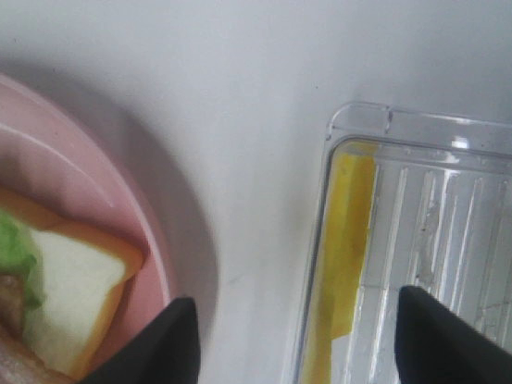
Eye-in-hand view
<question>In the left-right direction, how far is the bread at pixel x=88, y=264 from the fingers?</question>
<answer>77 mm left</answer>
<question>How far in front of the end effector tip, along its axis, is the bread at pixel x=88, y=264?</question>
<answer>62 mm</answer>
